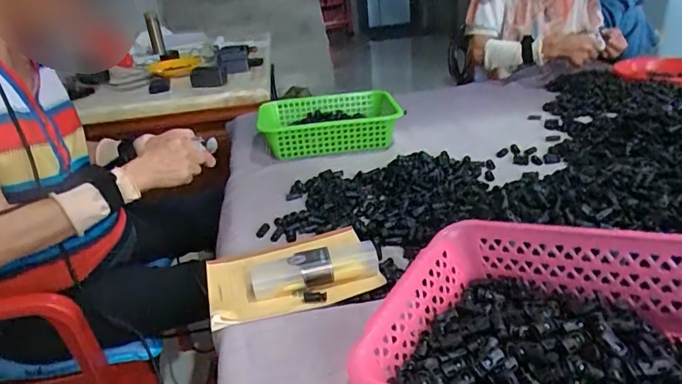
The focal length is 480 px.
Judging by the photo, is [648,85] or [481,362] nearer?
[481,362]

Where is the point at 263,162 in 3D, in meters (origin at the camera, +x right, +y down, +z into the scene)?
(-0.162, -0.062, 1.010)

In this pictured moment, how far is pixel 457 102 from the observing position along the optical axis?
1157mm

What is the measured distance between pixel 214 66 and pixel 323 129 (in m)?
1.191

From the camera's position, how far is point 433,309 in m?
0.471

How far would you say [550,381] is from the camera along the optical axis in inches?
14.13

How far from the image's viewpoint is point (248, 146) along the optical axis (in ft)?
3.642

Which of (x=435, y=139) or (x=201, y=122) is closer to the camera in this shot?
(x=435, y=139)

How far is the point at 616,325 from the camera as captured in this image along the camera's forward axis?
38.9cm

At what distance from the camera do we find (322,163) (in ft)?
3.332

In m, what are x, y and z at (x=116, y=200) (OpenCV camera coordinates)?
(-0.358, 0.013, 0.774)

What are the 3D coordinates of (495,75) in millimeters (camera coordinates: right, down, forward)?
(450, -340, 1408)

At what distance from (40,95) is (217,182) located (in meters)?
0.320

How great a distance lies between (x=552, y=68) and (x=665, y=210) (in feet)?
3.091

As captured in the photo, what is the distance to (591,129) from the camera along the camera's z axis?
93.1 centimetres

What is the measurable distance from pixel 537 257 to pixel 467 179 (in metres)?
0.382

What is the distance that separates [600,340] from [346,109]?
0.849m

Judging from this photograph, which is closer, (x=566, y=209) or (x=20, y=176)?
(x=566, y=209)

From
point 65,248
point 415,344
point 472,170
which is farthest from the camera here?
point 472,170

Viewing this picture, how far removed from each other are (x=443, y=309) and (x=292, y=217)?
0.354 metres

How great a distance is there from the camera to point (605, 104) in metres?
1.116

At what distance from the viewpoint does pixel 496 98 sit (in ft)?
3.931

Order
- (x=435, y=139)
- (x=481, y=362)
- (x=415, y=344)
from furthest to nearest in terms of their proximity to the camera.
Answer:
1. (x=435, y=139)
2. (x=415, y=344)
3. (x=481, y=362)
